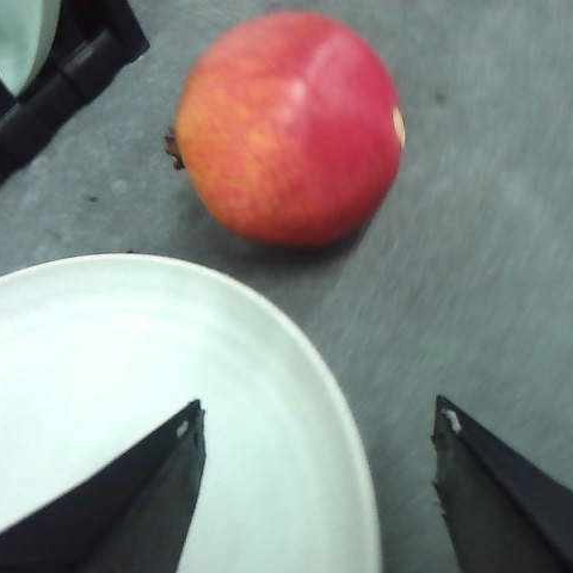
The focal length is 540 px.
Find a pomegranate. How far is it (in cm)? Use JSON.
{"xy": [285, 137], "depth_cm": 16.8}
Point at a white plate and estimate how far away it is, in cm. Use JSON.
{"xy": [55, 363], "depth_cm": 20.7}
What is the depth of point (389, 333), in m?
0.196
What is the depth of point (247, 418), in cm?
18.2
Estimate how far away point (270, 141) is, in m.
0.168
